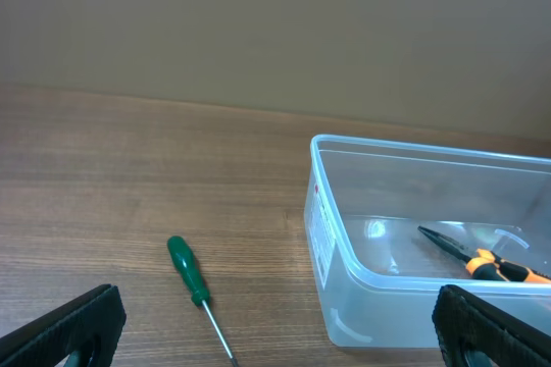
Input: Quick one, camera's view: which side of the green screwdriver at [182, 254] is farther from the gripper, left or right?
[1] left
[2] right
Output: 1
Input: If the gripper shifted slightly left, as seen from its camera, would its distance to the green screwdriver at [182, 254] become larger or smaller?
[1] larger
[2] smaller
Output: 2
